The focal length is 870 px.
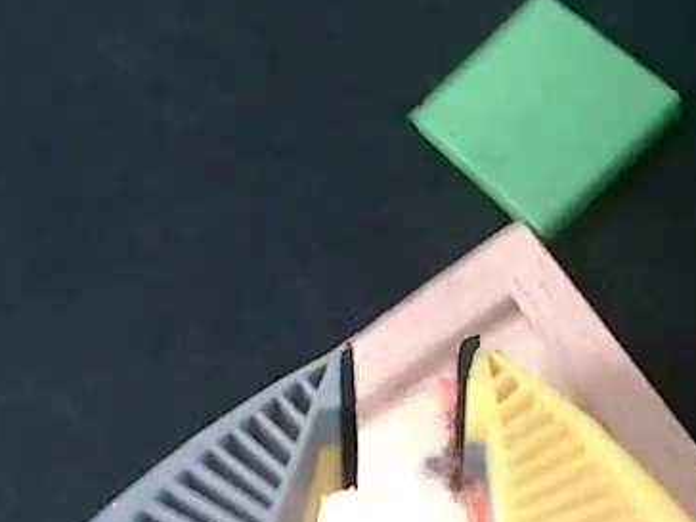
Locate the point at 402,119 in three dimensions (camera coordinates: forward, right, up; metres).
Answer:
(0.168, 0.011, 0.027)

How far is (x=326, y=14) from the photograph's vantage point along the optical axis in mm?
179

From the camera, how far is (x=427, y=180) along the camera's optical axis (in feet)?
0.538

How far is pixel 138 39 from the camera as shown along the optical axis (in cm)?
19.0

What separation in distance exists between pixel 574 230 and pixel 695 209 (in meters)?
0.021

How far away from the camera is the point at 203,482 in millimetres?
100

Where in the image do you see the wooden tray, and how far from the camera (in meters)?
(582,337), 0.146 meters

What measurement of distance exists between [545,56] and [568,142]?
1.8 cm

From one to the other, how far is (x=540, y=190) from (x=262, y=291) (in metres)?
0.056

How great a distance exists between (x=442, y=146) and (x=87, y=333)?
0.259 feet

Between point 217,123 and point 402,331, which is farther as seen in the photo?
point 217,123

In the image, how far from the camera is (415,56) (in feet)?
0.559

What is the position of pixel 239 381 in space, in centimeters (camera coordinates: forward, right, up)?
(16.4, -2.0, -2.2)

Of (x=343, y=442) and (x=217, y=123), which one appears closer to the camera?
(x=343, y=442)

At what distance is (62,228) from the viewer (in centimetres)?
18.4

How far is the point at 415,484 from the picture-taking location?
0.492 ft

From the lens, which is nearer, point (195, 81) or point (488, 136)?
point (488, 136)

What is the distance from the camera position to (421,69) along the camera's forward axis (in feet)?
0.556

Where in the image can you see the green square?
(547,111)
